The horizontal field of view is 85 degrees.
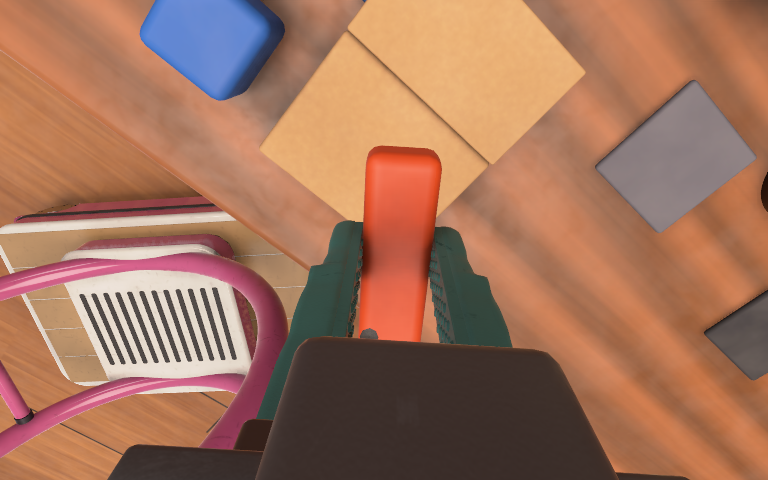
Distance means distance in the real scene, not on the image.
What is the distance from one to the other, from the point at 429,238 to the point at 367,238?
22 millimetres

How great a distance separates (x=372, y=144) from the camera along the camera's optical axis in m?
0.290

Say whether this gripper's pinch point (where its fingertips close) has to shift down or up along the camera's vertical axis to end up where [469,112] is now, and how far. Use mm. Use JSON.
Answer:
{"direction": "up", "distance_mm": 84}

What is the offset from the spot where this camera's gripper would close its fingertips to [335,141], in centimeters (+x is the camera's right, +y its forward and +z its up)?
(-3.8, 12.1, 6.9)

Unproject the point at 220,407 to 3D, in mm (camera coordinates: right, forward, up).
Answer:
(-572, 1480, -586)

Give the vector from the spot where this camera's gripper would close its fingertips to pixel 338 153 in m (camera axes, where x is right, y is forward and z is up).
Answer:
(-0.036, 0.124, 0.061)

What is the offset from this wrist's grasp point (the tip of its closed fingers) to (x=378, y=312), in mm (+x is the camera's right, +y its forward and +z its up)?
(-7, -5, -27)

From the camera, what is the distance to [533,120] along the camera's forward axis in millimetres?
277

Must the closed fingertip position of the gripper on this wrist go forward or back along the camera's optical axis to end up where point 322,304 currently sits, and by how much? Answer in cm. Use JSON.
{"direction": "back", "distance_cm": 5.8}

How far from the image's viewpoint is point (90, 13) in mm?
284

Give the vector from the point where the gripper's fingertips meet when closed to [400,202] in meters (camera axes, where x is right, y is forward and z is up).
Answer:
(0.001, -0.025, 0.014)

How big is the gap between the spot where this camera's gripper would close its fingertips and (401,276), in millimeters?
17

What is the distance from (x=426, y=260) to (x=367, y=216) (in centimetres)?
2.7

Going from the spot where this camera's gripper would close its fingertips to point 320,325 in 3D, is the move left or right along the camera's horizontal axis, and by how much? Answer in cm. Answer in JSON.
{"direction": "left", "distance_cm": 2.0}

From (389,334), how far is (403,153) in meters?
0.072

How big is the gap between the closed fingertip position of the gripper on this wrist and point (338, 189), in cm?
14.6

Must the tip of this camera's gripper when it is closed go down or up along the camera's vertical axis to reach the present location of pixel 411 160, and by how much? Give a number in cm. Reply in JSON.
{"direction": "up", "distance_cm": 2.7}

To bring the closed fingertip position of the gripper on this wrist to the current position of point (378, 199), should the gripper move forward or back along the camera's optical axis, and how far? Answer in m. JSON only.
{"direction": "back", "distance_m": 0.025}

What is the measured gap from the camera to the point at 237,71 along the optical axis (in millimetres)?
253

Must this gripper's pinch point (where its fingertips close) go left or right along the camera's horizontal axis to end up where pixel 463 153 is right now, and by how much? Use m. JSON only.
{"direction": "right", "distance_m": 0.050}
